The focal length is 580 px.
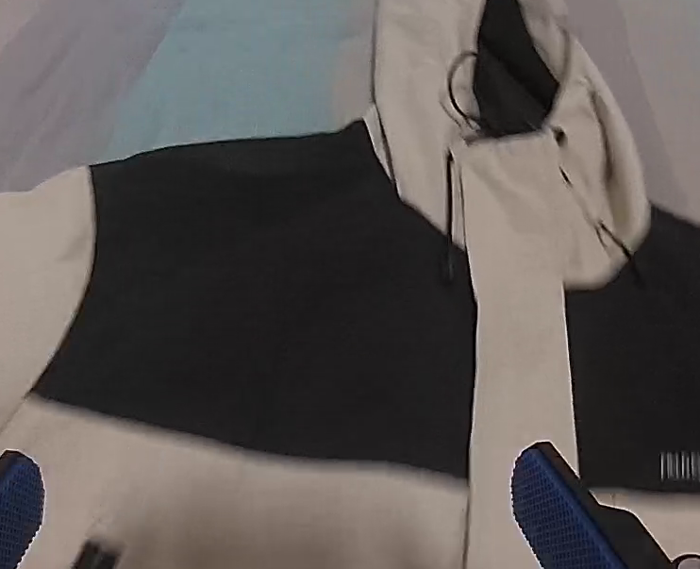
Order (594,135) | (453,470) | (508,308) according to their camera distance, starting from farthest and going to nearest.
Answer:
(594,135) → (508,308) → (453,470)

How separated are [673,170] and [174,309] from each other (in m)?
0.40

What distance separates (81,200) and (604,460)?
1.032 ft

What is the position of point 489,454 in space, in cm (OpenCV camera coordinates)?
(6.6, 7.8, 26.1)

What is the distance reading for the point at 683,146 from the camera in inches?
17.46

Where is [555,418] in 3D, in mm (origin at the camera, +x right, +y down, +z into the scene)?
(104, 66, 277)

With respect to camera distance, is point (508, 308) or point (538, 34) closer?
point (508, 308)

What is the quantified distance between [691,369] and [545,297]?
101mm

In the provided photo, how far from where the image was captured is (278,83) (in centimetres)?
40.6

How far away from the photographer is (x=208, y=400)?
0.850 feet

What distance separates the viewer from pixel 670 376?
0.29 metres

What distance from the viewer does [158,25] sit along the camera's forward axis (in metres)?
0.43

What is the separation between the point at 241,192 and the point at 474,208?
135 mm

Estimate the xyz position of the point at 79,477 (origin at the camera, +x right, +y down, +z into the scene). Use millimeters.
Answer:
(-117, 85, 227)

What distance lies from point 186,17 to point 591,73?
0.33m

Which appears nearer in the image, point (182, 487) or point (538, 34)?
point (182, 487)

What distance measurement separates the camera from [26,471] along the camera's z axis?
0.10 meters

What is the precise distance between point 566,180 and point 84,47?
0.38 meters

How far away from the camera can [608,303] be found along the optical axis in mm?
319

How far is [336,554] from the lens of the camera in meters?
0.23

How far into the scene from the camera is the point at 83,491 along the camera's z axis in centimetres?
22.4

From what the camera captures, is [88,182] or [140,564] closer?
[140,564]

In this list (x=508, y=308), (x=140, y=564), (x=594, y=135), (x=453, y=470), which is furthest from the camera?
(x=594, y=135)
